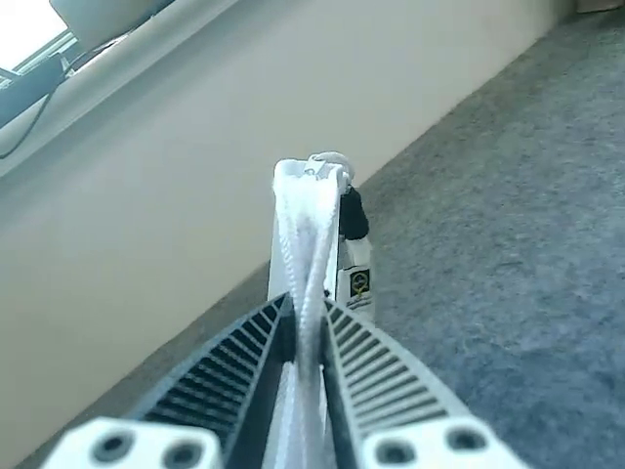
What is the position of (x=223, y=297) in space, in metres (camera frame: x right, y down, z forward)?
(-0.105, 0.073, 0.521)

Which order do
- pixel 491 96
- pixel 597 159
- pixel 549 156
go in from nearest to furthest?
1. pixel 597 159
2. pixel 549 156
3. pixel 491 96

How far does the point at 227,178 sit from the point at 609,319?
365mm

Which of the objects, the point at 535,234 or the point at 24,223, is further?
the point at 24,223

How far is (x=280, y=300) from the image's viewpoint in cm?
13.2

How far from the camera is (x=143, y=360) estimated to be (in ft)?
1.686

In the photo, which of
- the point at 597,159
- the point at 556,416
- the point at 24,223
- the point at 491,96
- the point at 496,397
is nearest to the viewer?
the point at 556,416

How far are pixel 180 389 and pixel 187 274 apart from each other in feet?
1.399

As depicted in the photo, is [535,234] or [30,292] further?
[30,292]

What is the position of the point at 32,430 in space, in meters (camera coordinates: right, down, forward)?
(-0.314, 0.219, 0.495)

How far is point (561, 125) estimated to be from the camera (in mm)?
406

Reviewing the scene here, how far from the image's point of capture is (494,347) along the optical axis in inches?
10.76

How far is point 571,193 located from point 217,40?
1.115 ft

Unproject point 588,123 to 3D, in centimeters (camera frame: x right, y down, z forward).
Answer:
(24.2, -9.8, 38.7)

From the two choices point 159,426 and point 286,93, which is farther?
point 286,93

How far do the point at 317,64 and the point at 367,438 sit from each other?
0.456 metres

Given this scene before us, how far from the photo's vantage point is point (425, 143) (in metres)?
0.526

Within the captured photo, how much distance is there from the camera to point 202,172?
18.44 inches

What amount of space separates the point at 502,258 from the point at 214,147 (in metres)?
0.300

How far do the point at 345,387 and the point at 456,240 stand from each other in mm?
299

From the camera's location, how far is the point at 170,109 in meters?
0.433

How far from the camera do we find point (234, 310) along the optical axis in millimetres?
481

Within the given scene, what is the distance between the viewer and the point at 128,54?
1.262 ft
